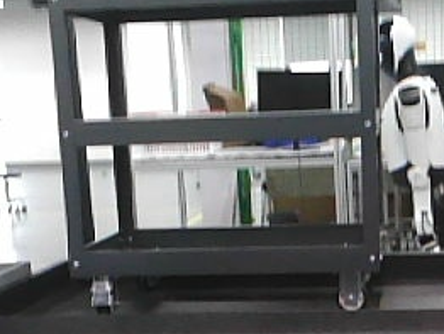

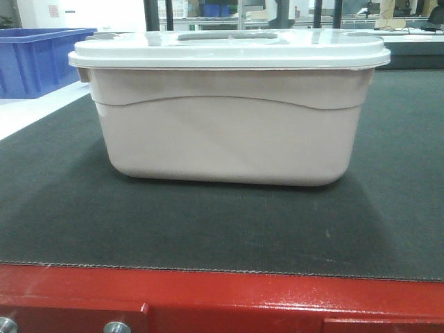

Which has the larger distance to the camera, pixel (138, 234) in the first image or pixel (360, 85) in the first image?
Pixel (138, 234) in the first image.
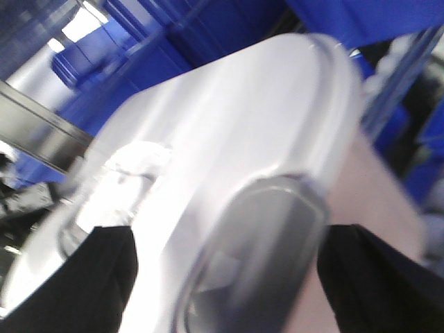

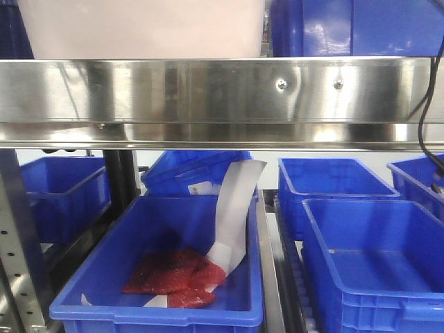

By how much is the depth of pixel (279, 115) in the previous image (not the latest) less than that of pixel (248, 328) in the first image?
109 centimetres.
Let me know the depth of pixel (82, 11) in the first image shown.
~168 centimetres.
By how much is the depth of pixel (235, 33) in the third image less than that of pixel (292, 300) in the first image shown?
87 centimetres.
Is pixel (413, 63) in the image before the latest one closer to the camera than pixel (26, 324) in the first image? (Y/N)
Y.
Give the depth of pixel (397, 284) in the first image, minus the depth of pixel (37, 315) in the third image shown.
148 centimetres.
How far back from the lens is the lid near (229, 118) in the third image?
~20 centimetres.
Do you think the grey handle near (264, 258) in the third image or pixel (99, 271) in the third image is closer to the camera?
Pixel (99, 271) in the third image.
